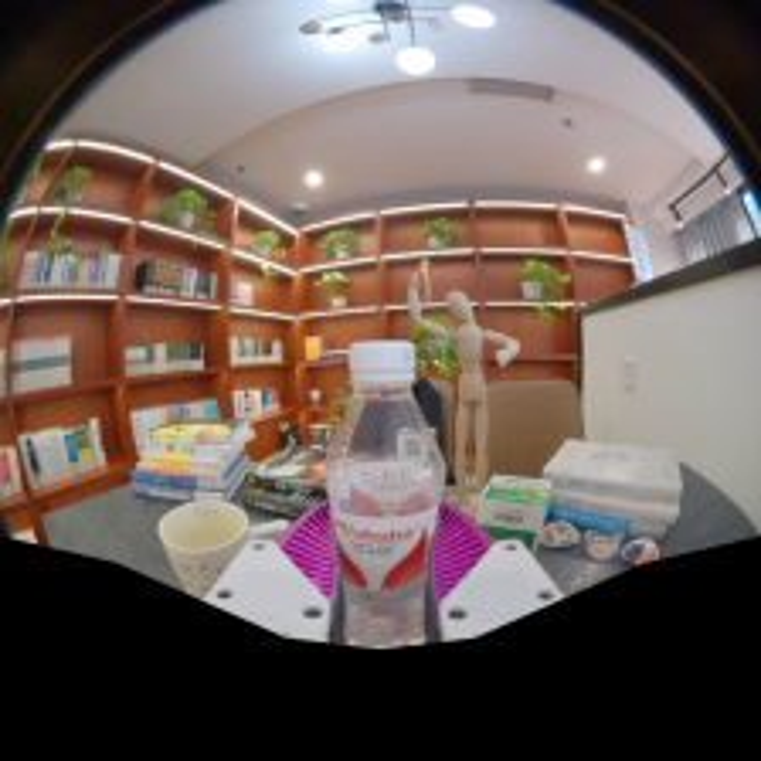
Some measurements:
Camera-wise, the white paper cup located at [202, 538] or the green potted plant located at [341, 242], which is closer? white paper cup
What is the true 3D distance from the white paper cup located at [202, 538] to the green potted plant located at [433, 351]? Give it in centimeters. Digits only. 202.6
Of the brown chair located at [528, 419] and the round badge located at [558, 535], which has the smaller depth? round badge
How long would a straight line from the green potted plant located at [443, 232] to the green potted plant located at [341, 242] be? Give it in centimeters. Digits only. 83.9
